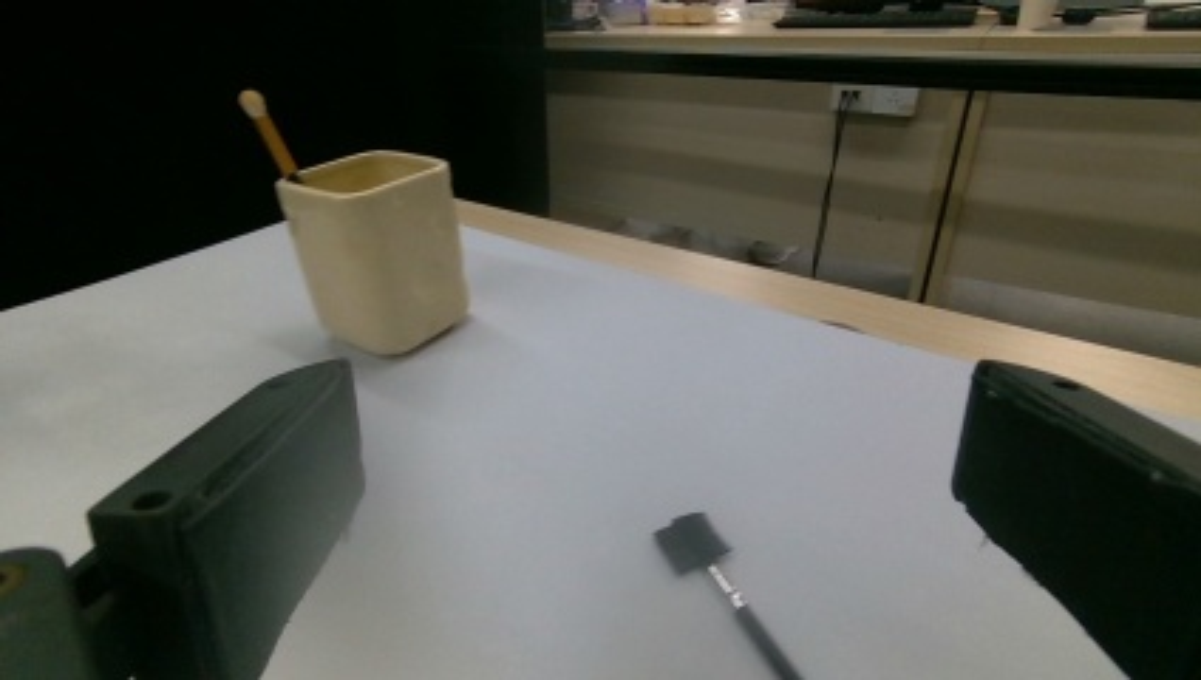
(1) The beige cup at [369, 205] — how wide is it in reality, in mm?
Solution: About 98 millimetres.
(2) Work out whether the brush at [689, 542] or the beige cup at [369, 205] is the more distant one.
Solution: That's the beige cup.
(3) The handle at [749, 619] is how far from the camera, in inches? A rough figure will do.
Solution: The depth is 9 inches.
